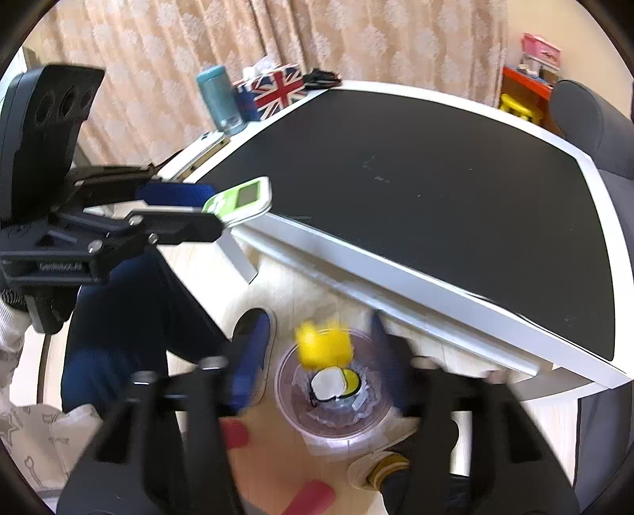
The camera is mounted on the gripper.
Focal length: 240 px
### which is deeper the spot at pixel (290,213) or the spot at pixel (360,407)
spot at pixel (360,407)

### Judge whether the spot at pixel (190,229) lies more than 3 in away from the camera.
Yes.

### Looking at this photo, what's the depth of the spot at pixel (208,174)? In inches, please. Digits only.
14.6

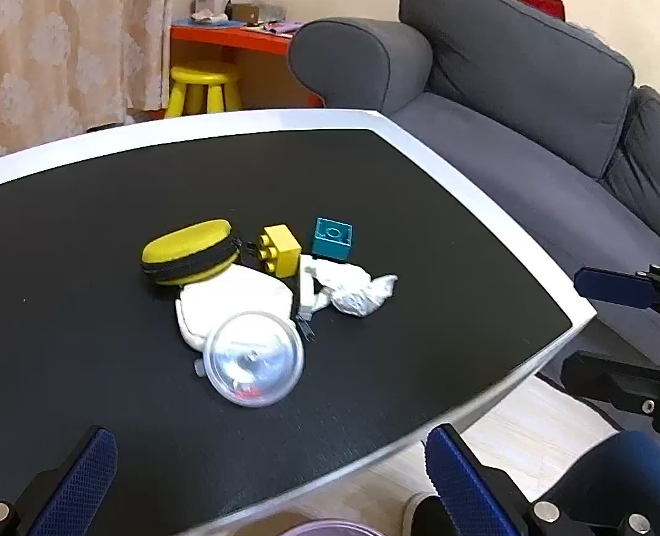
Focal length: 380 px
### which is deeper the spot at pixel (312,202) or the spot at pixel (151,27)
spot at pixel (151,27)

### Judge whether the spot at pixel (28,346) lies more than 13 in away from the camera.
No.

### Looking at this photo, what's the depth of the spot at pixel (462,28)? In inches, please. Digits only.
37.7

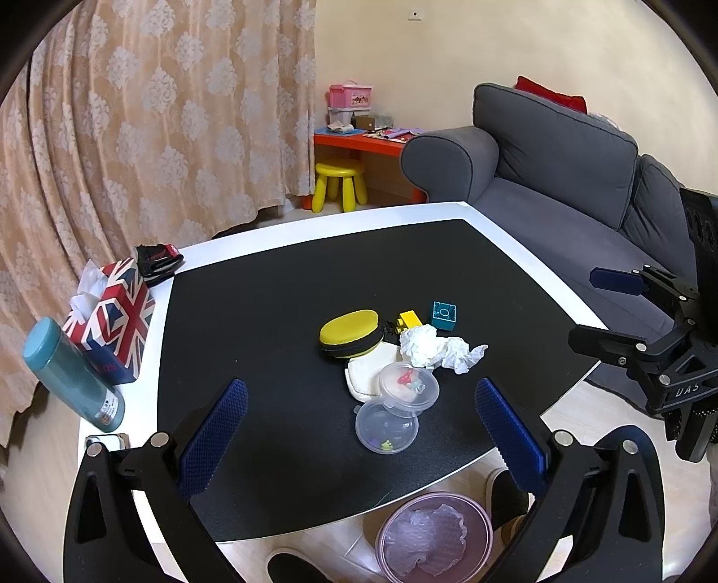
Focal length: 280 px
### which is deeper the spot at pixel (272,424) or the spot at pixel (347,527)
spot at pixel (347,527)

### Judge whether the spot at pixel (407,360) lies more than 7 in away from the camera.
Yes.

### Looking at this photo, what's the depth of the spot at pixel (175,340)? In inches, please. Digits only.
13.0

